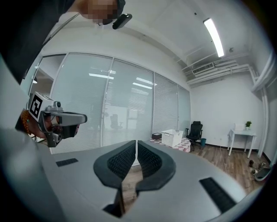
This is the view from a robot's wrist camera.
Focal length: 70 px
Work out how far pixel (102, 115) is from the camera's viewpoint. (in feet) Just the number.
3.5

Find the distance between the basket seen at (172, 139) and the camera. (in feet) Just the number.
2.8

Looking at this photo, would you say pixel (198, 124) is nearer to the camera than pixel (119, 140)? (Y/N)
N

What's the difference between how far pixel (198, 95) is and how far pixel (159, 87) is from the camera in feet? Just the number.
2.3

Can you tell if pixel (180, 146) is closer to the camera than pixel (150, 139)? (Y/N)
Y

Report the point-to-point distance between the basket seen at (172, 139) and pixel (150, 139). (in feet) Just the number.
1.7

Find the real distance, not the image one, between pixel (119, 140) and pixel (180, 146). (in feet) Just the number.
3.5

